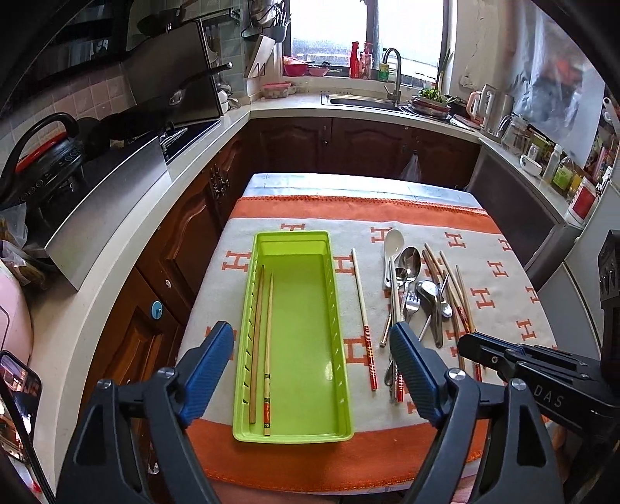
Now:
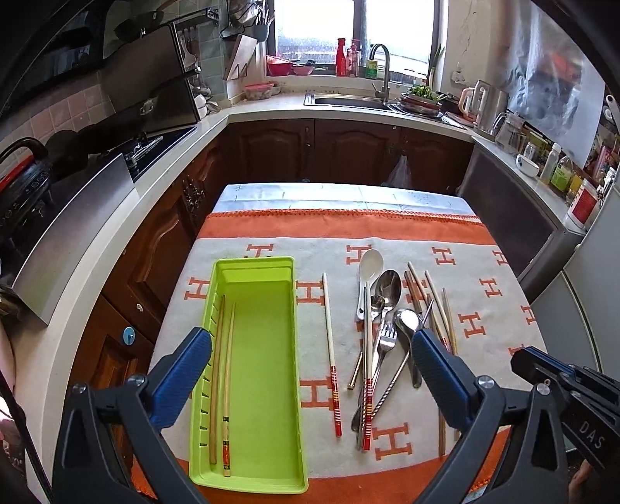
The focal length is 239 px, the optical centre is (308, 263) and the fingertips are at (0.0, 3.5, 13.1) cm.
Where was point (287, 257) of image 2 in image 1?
[323, 231]
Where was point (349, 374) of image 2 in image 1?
[381, 333]
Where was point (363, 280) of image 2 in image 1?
[388, 255]
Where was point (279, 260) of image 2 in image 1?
[315, 234]
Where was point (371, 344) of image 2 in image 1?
[398, 308]
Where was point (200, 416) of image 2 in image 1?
[244, 372]
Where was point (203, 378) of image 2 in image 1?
[247, 336]
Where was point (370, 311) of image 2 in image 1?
[395, 280]
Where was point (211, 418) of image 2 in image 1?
[252, 379]
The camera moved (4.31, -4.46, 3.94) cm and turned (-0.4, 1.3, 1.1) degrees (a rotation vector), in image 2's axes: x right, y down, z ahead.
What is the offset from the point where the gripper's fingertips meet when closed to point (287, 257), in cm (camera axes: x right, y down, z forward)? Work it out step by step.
In image 1: (323, 231)
Lens distortion: small
Without the rotation = (323, 231) rotated by (0.4, -1.3, -1.1) degrees = (317, 229)
Shift in x = 317 − 287 = 30 px
Pixels from centre = 317 − 308 = 9 px
Depth = (focal length × move right − pixels from centre × move ahead) ÷ shift = (239 × 4.31 − 9 × 3.94) ÷ 30 = (1030.09 − 35.46) ÷ 30 = 994.63 ÷ 30 = 33.2 cm
Right of the camera = (x − centre x) × depth ÷ focal length = (287 − 308) × 33.2 ÷ 239 = -2.9 cm
Down from the camera = (y − centre y) × depth ÷ focal length = (257 − 263) × 33.2 ÷ 239 = -0.8 cm
From the fingertips = (right, down, depth) − fingertips = (-2.9, -0.8, 33.2) − (0.0, 3.5, 13.1) = (-2.9, -4.3, 20.1) cm
If I closed now, would that point be between the fingertips? no
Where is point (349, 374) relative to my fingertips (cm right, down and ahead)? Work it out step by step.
In image 1: (381, 333)
Lens distortion: too large to triangulate
Depth ≈ 27.1 cm
Right of the camera ≈ 5.1 cm
Down from the camera ≈ 13.9 cm
From the fingertips = (right, down, depth) − fingertips = (5.1, 13.9, 27.1) − (0.0, 3.5, 13.1) = (5.1, 10.4, 14.0) cm
If I closed now, would that point be between the fingertips? no
